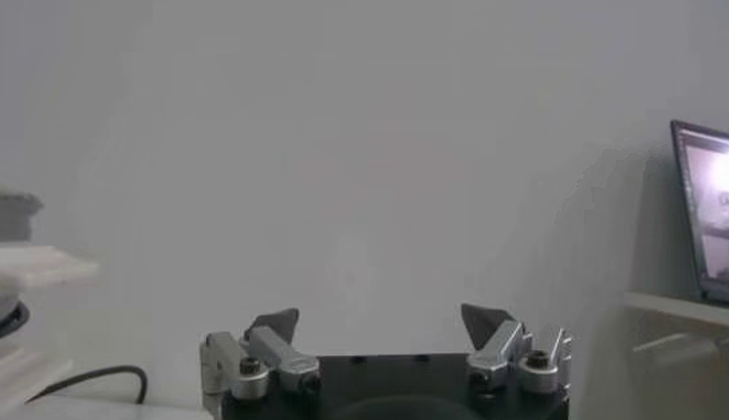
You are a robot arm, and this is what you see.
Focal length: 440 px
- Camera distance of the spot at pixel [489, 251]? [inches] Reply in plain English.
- The camera is separated from the spot at pixel [489, 251] by 25.6 inches.
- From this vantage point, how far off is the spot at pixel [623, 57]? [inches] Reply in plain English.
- The distance from the camera to the spot at pixel [623, 57] is 27.4 inches.
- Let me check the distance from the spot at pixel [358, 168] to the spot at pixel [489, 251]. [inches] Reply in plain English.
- A straight line from the spot at pixel [358, 168] to the spot at pixel [489, 251] would be 9.0 inches long.
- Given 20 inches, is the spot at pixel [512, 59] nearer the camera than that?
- no
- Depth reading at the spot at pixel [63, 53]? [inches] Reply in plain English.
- From the viewpoint of this photo, the spot at pixel [63, 53] is 21.5 inches away.
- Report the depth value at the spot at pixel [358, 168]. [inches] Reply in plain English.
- The estimated depth of the spot at pixel [358, 168] from the camera is 24.1 inches.
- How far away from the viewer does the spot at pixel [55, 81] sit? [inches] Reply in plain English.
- From the lens, the spot at pixel [55, 81] is about 21.4 inches away.
